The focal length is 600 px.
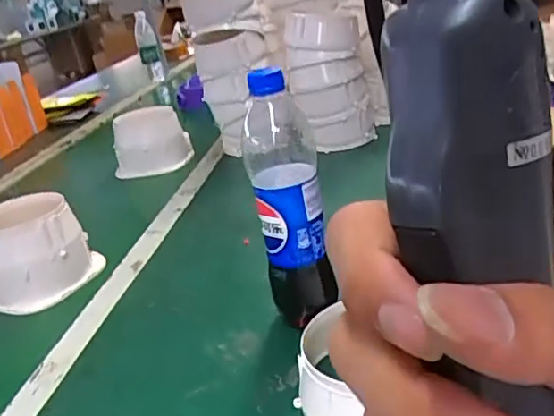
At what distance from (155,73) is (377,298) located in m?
2.037

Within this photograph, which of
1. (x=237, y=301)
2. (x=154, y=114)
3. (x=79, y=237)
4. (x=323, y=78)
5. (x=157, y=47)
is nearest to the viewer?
(x=237, y=301)

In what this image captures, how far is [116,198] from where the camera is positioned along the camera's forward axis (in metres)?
1.343

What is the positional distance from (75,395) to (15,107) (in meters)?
1.028

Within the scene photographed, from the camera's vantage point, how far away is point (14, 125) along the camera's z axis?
4.551 ft

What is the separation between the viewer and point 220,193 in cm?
98.4

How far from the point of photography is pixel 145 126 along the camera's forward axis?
1.097m

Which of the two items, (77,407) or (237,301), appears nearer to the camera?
(77,407)

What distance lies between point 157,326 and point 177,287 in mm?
97

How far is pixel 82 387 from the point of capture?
524mm

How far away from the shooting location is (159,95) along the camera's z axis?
2.043m

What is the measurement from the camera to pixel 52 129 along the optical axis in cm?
157.6

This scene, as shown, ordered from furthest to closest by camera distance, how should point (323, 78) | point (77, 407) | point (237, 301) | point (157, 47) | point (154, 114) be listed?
point (157, 47) → point (154, 114) → point (323, 78) → point (237, 301) → point (77, 407)

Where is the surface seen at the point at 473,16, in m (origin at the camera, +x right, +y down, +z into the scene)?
(0.041, -0.040, 0.123)

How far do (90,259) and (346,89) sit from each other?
0.481 metres

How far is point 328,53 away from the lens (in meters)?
0.968

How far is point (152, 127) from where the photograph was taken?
110.5 centimetres

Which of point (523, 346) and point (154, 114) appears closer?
point (523, 346)

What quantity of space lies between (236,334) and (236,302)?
59 millimetres

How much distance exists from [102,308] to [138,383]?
0.165 m

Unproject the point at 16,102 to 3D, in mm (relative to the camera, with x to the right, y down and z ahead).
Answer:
(-596, -241, 1366)

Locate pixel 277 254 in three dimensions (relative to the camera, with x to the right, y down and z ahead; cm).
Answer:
(0.0, 4.2, 53.4)

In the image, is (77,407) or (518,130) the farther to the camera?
(77,407)
